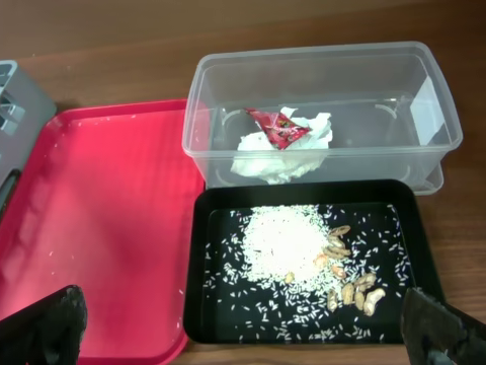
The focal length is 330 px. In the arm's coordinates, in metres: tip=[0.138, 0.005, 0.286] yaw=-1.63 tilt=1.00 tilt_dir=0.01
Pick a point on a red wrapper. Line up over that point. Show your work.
Red wrapper: pixel (282, 131)
Spot straight below the gripper: below the image
Offset right in the image ≈ 0.026 m
Offset up in the image ≈ 0.282 m
Image right, in the arm's axes = (cos(yaw), sin(yaw)) = (cos(-1.63), sin(-1.63)) = (-0.059, -0.998)
Image up, in the arm's axes = (-sin(yaw), cos(yaw)) = (0.998, -0.059)
Move = offset right × image right + offset up × image up = 0.026 × (-0.059, -0.998) + 0.282 × (0.998, -0.059) = (0.280, -0.043) m
New position = tip + move = (0.138, 0.005) + (0.280, -0.043) = (0.418, -0.038) m
Length of the move = √(0.280² + (-0.043)²) = 0.283 m
Lined up before moving (within 0.02 m)? 0.283 ≥ 0.02, so no
